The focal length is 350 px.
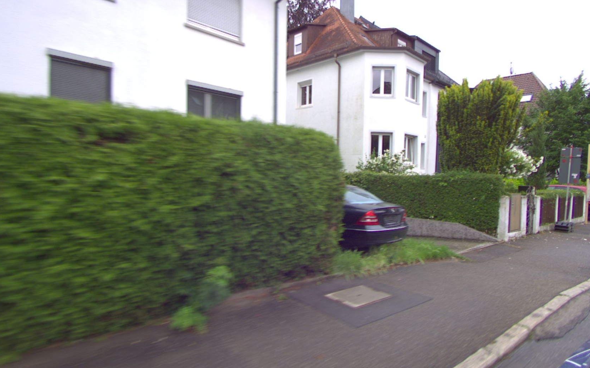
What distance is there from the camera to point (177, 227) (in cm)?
329

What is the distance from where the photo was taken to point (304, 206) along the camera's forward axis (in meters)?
4.56

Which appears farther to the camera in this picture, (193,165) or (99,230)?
(193,165)

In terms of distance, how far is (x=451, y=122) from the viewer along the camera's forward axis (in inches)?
435

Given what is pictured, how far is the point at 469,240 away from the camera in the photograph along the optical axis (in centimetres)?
988

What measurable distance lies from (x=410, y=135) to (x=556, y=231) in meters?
7.65

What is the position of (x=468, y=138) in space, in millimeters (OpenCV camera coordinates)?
(5246, -1340, 10723)

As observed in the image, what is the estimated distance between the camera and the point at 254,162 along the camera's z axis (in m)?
3.95

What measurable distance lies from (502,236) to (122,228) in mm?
10189

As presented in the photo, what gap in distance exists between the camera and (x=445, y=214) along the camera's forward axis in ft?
36.6

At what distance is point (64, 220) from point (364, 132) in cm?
1531

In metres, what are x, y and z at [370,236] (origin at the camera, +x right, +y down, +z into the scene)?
(1.39, 0.93, 6.47)

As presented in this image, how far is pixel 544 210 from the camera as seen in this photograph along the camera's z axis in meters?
12.1

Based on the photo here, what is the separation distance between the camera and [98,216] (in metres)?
2.85

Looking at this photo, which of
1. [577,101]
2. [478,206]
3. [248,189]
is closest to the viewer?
[248,189]

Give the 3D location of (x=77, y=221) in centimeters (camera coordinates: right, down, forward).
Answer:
(-170, 28, 276)

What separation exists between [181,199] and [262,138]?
4.04 ft

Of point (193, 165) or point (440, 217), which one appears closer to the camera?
point (193, 165)

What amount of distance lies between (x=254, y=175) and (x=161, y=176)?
1.03 m

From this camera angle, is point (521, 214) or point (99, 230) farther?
point (521, 214)

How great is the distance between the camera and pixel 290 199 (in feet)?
14.4

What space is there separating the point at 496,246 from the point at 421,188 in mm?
3048

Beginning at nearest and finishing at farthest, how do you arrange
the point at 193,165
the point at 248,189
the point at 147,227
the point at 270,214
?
the point at 147,227, the point at 193,165, the point at 248,189, the point at 270,214
